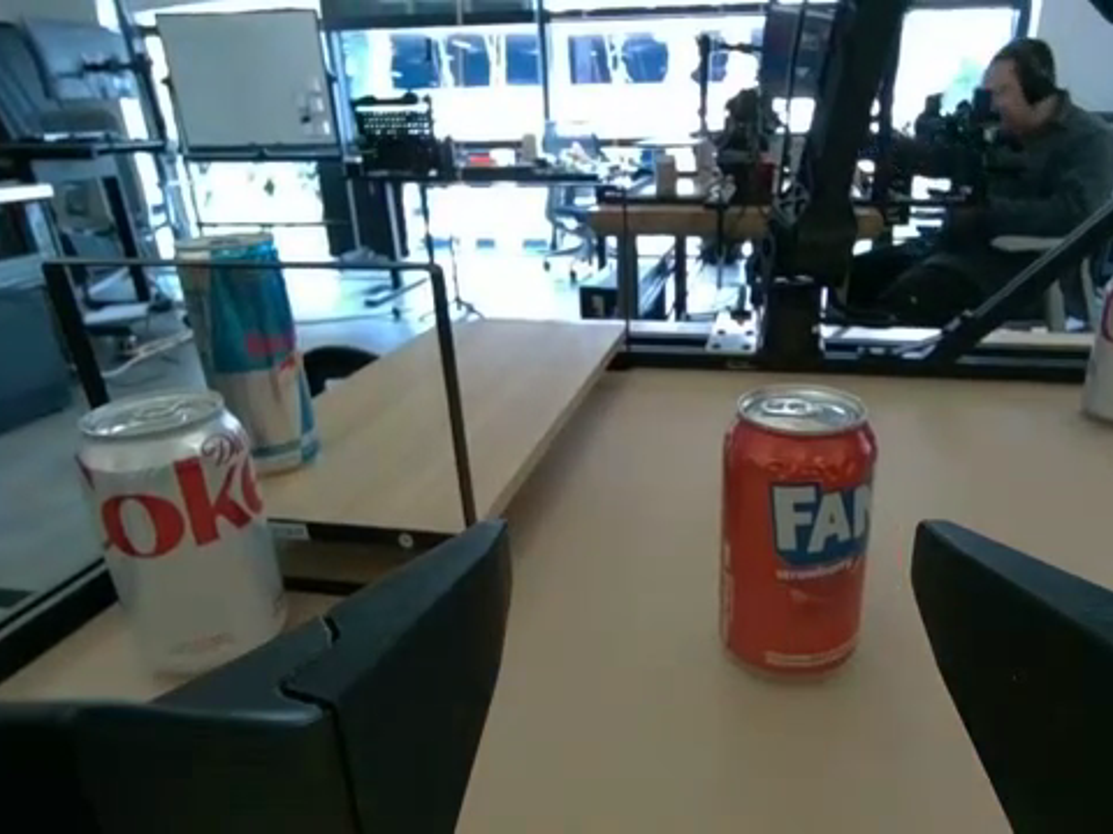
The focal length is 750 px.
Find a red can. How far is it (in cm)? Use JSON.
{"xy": [801, 439], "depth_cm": 30.0}
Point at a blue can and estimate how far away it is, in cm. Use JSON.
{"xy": [237, 304], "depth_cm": 39.5}
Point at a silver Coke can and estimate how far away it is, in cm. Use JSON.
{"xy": [165, 448], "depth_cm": 30.9}
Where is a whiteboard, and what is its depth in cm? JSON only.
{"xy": [249, 72], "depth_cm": 382.9}
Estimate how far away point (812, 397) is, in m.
0.330
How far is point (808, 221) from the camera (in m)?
0.655
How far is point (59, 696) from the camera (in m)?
0.335
